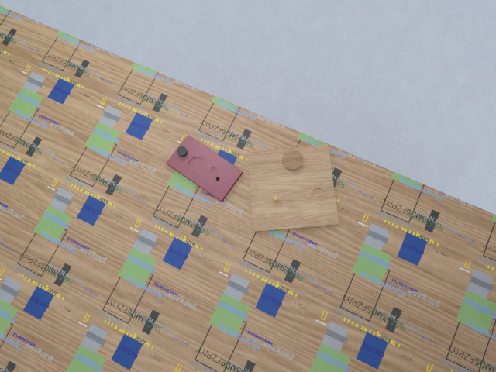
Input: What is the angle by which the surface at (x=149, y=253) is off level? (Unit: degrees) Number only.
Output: 0
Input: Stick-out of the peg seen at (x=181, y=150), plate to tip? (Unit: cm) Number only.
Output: 1
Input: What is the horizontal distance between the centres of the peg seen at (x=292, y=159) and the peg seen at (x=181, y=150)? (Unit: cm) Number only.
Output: 22
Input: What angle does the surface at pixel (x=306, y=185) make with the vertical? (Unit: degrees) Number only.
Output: 90
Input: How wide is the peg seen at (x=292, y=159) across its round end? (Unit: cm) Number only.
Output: 4
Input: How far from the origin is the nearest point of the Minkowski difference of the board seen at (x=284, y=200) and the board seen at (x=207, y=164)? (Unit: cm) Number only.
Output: 1
